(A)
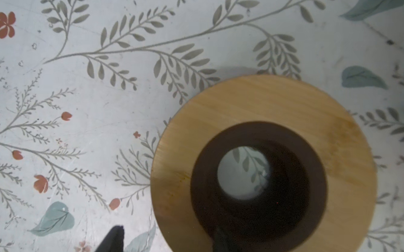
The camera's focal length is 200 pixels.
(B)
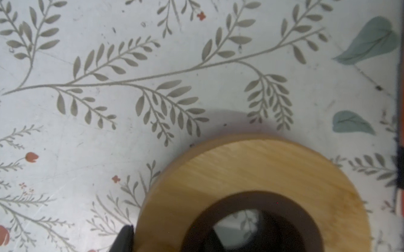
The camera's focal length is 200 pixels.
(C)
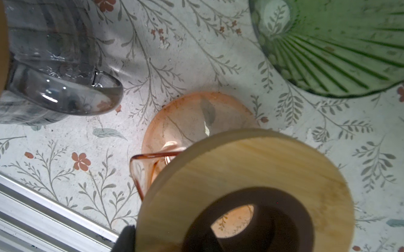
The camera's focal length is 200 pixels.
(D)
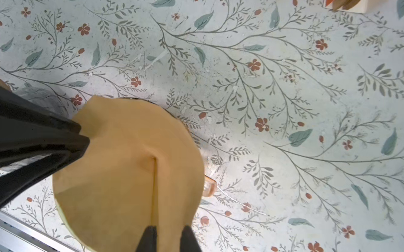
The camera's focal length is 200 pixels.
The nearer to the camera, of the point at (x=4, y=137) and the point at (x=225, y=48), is the point at (x=4, y=137).
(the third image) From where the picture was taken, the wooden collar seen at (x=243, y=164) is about 3 inches away.
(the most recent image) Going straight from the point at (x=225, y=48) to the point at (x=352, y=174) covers 9 inches.
